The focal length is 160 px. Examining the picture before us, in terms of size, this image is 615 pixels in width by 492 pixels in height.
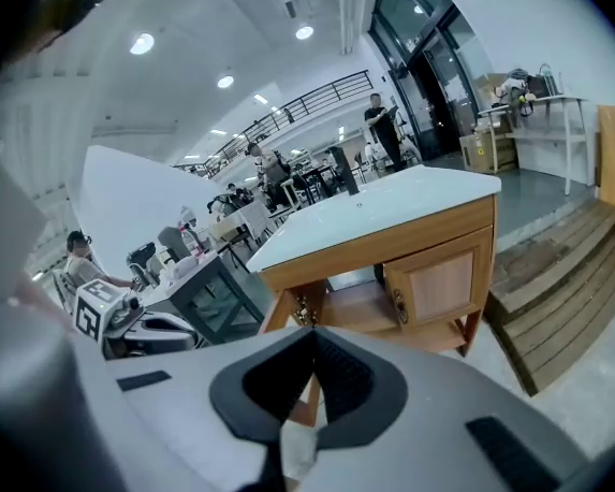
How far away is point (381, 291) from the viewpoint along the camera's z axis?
566 millimetres

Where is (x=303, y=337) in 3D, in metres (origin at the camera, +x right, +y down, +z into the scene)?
(-0.003, 0.056, 0.091)

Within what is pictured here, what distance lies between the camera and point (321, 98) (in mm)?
4323

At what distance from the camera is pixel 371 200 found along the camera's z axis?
413 millimetres

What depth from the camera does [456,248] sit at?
273 mm

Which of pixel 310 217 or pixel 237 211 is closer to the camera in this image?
pixel 310 217

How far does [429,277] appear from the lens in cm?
32.4

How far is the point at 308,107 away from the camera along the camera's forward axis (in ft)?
15.006

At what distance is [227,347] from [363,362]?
0.219 ft

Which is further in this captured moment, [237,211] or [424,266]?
[237,211]

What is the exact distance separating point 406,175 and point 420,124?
403.6 cm

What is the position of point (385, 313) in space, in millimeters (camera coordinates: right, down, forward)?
(258, 222, 480)

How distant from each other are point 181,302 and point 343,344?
0.876 metres

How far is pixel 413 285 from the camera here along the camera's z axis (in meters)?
0.342

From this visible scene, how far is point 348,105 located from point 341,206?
233.77 inches

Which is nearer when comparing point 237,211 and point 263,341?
point 263,341

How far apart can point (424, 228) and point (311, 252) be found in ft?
0.761

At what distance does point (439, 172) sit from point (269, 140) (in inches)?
242.37

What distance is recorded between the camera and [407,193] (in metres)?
0.342

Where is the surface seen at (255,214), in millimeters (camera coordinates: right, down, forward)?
(-683, -419, 2098)

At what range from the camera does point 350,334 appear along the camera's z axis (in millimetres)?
87

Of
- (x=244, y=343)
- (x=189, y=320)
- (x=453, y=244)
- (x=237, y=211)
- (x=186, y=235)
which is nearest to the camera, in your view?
(x=244, y=343)

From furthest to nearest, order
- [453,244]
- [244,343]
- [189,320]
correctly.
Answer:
[189,320]
[453,244]
[244,343]
